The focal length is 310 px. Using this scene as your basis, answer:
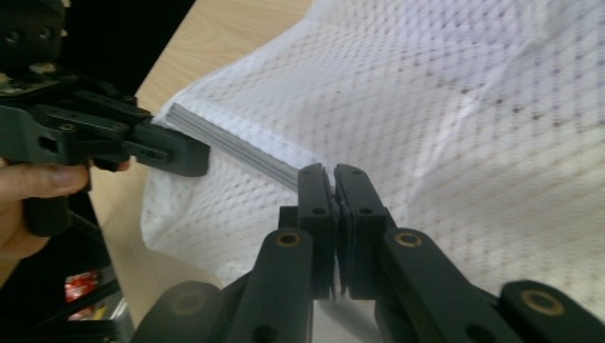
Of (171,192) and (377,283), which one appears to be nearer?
(377,283)

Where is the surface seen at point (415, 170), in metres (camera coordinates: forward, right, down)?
(0.149, 0.055, 0.000)

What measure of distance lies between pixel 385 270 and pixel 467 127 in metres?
0.106

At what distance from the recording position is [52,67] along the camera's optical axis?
0.624 feet

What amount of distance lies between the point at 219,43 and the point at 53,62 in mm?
170

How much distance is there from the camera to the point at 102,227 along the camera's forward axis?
1.123 feet

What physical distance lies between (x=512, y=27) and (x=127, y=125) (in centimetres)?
20.4

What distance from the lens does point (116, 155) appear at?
17.7 centimetres

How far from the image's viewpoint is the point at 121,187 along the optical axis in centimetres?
34.6

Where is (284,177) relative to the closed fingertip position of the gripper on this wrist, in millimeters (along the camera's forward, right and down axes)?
(24, -16, -4)

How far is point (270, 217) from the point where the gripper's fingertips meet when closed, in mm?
55

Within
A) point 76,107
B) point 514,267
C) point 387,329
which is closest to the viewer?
point 387,329

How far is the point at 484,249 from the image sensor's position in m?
0.128

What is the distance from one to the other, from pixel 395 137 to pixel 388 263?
103 millimetres

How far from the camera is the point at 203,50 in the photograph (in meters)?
0.351

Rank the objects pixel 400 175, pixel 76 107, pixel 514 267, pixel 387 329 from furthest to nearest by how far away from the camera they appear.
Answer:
pixel 76 107 → pixel 400 175 → pixel 514 267 → pixel 387 329

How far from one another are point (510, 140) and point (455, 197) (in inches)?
1.29

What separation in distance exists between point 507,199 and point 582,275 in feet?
0.113

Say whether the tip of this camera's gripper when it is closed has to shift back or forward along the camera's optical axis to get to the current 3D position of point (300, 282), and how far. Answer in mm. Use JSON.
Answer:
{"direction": "back", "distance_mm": 56}

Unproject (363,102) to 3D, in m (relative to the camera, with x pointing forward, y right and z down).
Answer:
(0.167, 0.033, -0.037)

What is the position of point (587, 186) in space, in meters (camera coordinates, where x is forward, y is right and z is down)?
(0.114, 0.105, 0.006)

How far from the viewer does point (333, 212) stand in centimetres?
7.8

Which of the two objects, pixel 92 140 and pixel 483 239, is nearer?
pixel 483 239

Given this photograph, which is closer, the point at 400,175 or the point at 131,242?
the point at 400,175

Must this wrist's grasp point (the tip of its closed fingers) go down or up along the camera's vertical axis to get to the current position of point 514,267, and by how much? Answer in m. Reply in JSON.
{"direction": "down", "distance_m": 0.031}

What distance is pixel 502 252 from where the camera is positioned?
4.91 inches

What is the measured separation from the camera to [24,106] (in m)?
0.155
